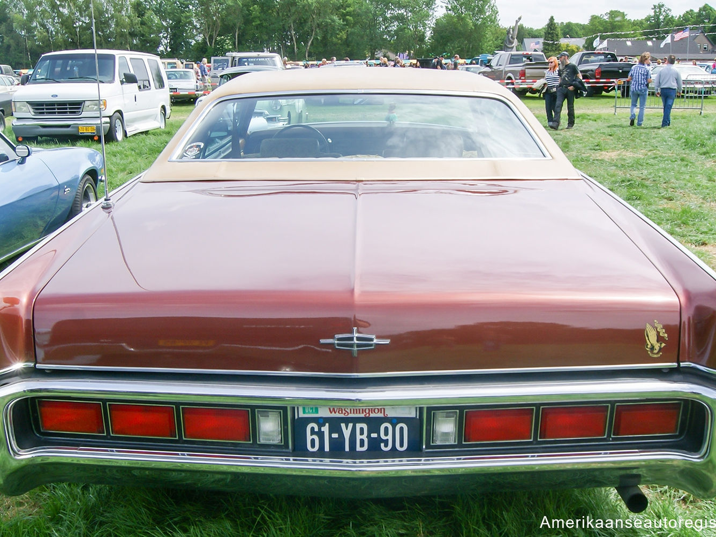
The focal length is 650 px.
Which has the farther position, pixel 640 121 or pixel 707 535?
pixel 640 121

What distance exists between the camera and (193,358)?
1585 mm

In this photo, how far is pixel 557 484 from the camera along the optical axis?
5.59 feet

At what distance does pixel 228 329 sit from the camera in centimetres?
157

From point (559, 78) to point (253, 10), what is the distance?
56992 millimetres

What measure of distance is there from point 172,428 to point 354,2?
255 ft

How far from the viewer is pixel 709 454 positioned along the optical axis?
5.25 feet

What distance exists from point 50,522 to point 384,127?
2.04m

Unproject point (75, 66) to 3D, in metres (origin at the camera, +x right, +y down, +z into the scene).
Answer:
(-5.06, -3.62, 11.58)

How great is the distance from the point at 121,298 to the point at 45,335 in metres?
0.22

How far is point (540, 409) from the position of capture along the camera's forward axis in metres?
1.60

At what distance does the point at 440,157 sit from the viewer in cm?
274

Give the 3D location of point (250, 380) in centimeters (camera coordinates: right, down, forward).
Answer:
(-27, 28, 160)

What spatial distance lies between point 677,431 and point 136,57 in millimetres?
13079

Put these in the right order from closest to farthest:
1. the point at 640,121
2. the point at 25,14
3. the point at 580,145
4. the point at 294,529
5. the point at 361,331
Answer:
1. the point at 361,331
2. the point at 294,529
3. the point at 580,145
4. the point at 640,121
5. the point at 25,14

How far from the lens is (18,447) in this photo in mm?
1654

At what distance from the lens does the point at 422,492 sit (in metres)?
1.70

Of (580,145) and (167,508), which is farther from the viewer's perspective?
(580,145)

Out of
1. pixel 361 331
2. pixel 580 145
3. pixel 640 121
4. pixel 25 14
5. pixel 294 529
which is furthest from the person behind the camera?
pixel 25 14

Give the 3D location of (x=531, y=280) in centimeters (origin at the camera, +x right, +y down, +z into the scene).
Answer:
(44, 3, 163)

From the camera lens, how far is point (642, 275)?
5.51ft

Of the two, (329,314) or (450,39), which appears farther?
(450,39)

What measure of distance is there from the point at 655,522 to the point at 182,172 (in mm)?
2137
